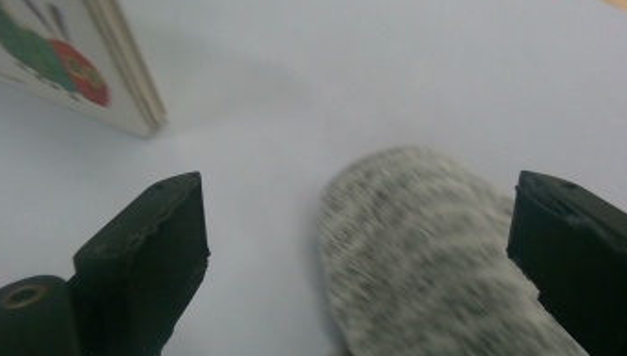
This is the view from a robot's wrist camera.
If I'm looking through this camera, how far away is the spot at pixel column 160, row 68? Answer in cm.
25.2 cm

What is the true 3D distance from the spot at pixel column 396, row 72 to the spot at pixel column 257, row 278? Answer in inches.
6.0 in

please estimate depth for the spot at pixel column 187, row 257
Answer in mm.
88 mm

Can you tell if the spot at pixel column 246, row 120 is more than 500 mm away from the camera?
No

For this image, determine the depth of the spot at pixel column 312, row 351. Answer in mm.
174 mm

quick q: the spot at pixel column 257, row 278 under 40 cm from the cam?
Yes

